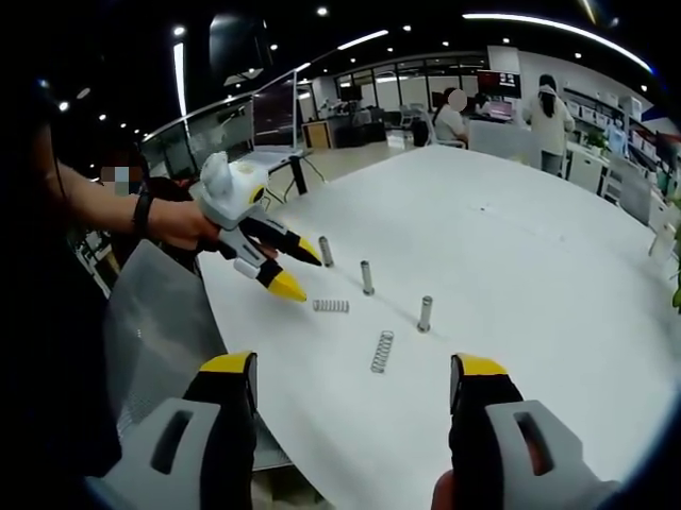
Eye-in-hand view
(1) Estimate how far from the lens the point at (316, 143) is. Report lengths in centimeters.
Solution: Looks like 486.0 centimetres.
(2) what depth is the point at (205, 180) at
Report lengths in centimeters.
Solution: Close to 19.2 centimetres.
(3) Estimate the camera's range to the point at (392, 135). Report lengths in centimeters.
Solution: Estimated at 478.7 centimetres.
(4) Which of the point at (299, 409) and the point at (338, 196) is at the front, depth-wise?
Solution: The point at (299, 409), by the look of it.
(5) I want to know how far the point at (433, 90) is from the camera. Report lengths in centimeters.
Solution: The depth is 432.9 centimetres.
